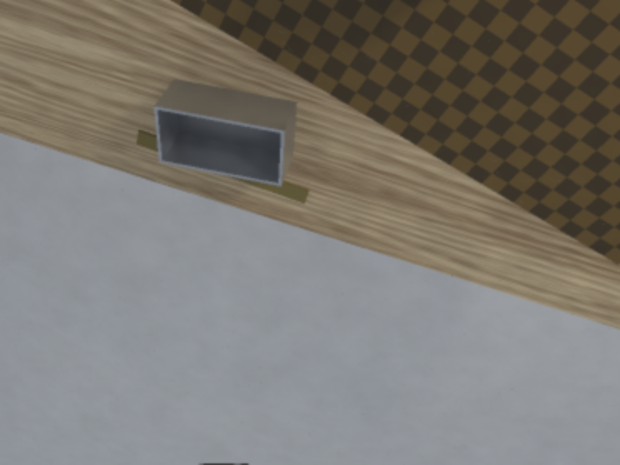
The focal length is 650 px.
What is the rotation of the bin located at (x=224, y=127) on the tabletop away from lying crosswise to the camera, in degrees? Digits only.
4
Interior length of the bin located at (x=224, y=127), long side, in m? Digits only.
0.108
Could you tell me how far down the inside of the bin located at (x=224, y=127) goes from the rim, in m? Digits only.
0.044
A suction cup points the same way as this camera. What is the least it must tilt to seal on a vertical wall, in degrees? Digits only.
45
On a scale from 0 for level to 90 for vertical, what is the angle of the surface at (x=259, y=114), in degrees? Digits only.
90
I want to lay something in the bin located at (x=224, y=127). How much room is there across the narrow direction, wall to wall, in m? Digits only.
0.055
